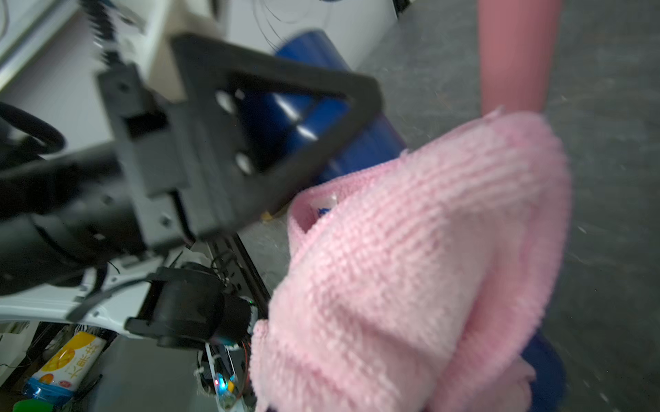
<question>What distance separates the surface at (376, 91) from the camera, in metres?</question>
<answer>0.096</answer>
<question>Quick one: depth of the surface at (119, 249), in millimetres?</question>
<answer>113</answer>
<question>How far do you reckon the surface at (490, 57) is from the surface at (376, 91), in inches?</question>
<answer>9.6</answer>
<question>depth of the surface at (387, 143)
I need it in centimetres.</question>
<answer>10.5</answer>
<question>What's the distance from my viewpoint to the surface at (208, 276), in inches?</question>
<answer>11.5</answer>
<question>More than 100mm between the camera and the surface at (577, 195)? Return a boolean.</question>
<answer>True</answer>
